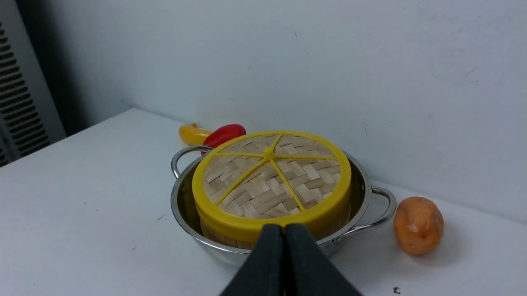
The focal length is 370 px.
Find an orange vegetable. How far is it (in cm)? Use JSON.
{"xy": [418, 220], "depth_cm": 46.3}
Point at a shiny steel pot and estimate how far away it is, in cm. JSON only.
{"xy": [231, 255], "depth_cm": 44.5}
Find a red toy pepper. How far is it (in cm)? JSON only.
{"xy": [229, 132], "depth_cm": 68.0}
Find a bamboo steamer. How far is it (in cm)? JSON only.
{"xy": [271, 179], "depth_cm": 48.4}
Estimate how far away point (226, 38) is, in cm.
70.3
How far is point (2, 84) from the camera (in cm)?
87.6
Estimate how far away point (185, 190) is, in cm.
52.7
